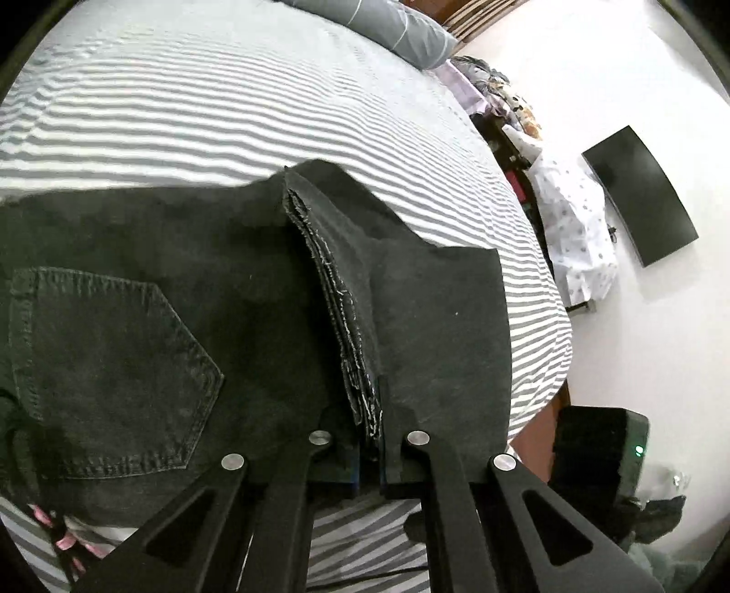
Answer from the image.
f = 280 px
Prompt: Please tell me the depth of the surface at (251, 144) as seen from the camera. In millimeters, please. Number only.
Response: 202

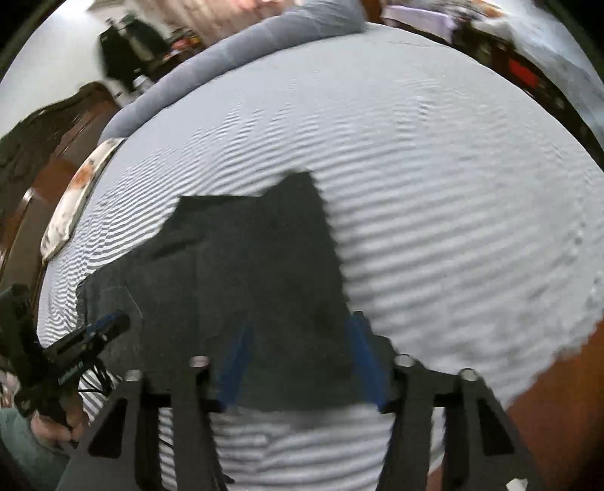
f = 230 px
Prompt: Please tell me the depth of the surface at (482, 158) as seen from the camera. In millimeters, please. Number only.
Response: 203

